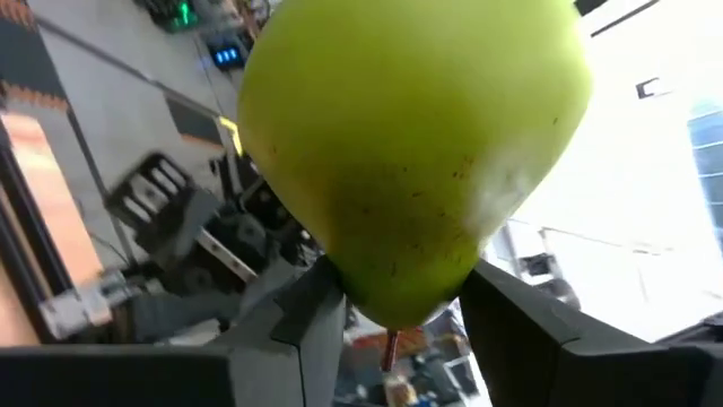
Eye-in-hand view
Q1. Which one is closer up, the surface at <146, 332> or the surface at <115, 175>?
A1. surface at <146, 332>

Q2. distance the surface at <146, 332> and the surface at <576, 278>
I need it in m. Leave out the unit.
A2. 4.05

Q3. From the camera, how far is the surface at <192, 100> (m)? Leave out the unit.
A3. 4.26

